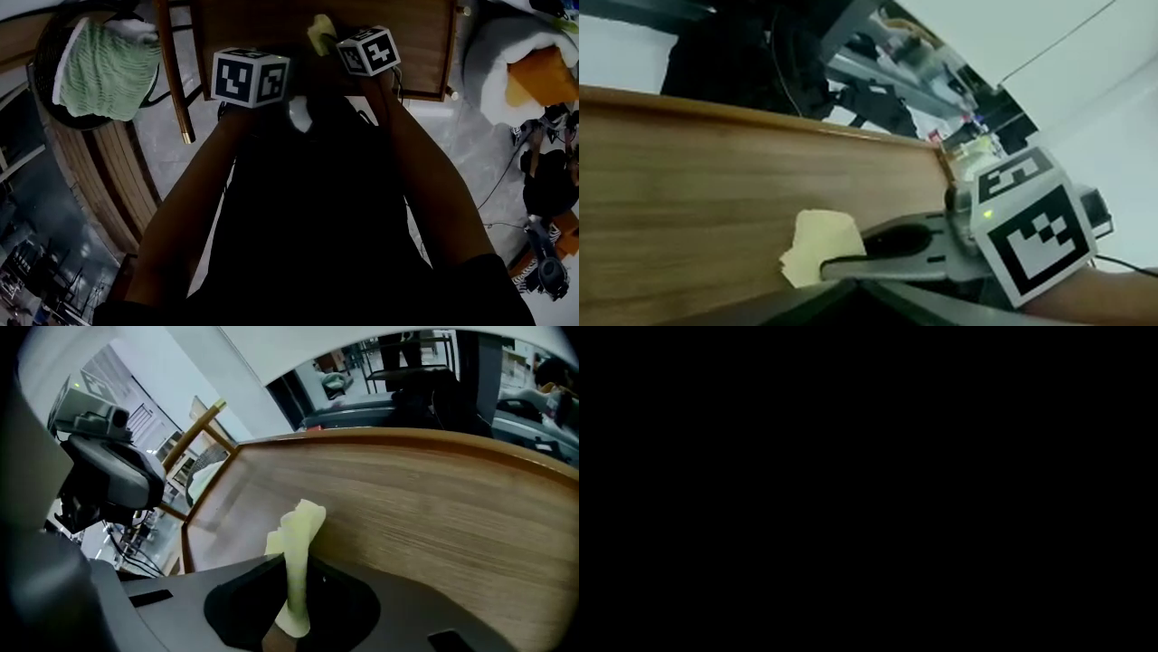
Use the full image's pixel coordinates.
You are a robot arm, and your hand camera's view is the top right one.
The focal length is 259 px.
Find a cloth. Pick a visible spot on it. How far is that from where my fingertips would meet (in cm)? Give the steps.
Where the fingertips would meet: at (870, 276), depth ≈ 11.0 cm
Cloth: at (822, 247), depth ≈ 20.1 cm
Forward = object depth - fingertip depth = 20.1 - 11.0 = 9.1 cm
Right of the fingertips ≈ -3.2 cm
Down from the fingertips ≈ 1.9 cm
Straight-line distance = √(forward² + right² + down²) = √(9.1² + (-3.2)² + 1.9²) = 9.8 cm
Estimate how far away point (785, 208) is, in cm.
21.6
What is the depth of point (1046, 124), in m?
2.05
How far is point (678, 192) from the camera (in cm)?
16.2
